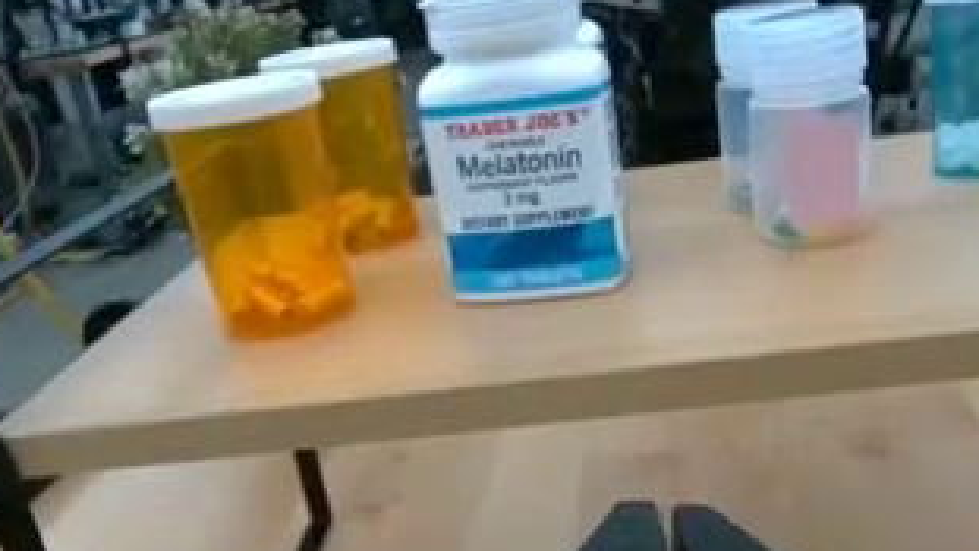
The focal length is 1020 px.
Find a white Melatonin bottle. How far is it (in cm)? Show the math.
Location: (517, 140)
Endpoints: (428, 146), (612, 120)
Apparent size = √((612 - 428)² + (146 - 120)²) = 186 px
True size ≈ 4.8 cm
Distance from the camera = focal length · true size / apparent size = 1020 · 4.8 / 186 = 26.3 cm
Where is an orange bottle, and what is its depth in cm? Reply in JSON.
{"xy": [256, 206], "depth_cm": 27.2}
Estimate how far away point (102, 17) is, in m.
3.900
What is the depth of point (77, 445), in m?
0.249
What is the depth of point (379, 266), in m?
0.329
